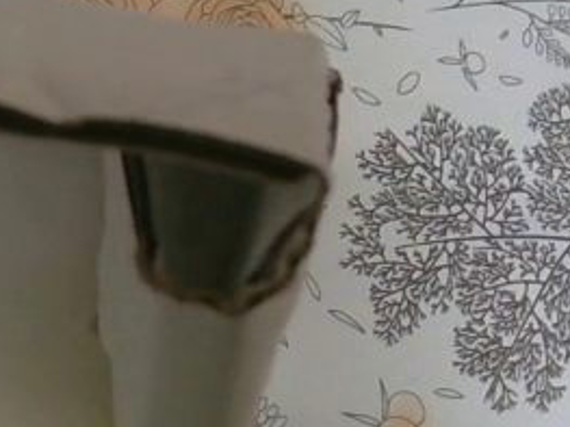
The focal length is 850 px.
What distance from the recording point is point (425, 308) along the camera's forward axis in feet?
0.687

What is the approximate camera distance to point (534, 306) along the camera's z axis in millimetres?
222

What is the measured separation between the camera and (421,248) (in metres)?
0.211

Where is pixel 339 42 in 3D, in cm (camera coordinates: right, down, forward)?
(1.3, -4.1, 20.8)

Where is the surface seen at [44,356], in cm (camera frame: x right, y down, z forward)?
(-3.2, 1.9, 11.0)

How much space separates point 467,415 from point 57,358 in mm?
127

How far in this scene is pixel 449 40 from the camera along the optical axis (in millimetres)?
221

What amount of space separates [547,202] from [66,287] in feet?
0.504

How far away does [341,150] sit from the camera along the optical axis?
205mm

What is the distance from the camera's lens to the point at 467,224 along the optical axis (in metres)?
0.217

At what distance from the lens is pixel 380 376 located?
0.203 metres

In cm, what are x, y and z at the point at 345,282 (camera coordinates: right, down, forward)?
(1.3, 1.6, 20.2)

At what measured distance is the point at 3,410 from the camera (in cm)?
11.6

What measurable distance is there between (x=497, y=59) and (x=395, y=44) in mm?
29

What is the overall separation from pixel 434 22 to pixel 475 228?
0.172 ft

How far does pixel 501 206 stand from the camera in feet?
0.727

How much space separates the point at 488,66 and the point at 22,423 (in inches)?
6.09
